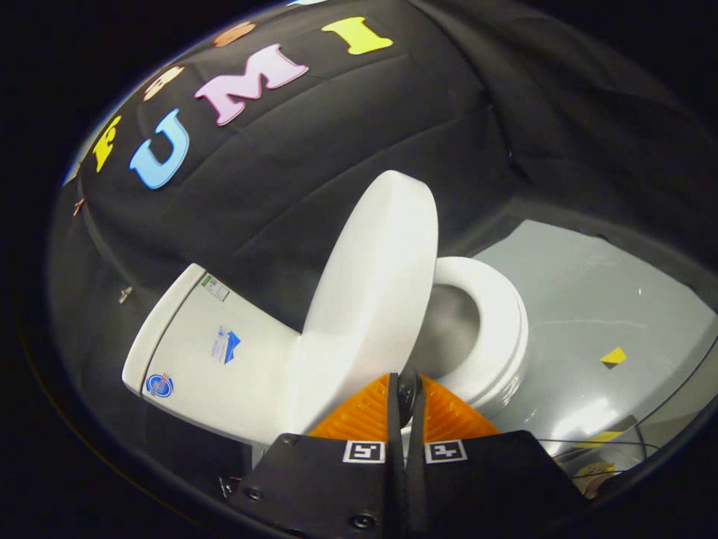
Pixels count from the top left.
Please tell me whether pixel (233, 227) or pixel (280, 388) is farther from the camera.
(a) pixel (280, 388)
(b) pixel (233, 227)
b
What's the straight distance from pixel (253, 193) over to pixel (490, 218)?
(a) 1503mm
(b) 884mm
b
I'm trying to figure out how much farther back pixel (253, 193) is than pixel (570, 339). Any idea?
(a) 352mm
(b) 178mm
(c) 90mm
a
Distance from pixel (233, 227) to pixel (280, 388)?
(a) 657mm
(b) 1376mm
a
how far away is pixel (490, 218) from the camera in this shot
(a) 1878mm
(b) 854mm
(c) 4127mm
b
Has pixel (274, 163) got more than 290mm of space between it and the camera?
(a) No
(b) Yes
b
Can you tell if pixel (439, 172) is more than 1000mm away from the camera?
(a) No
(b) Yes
a
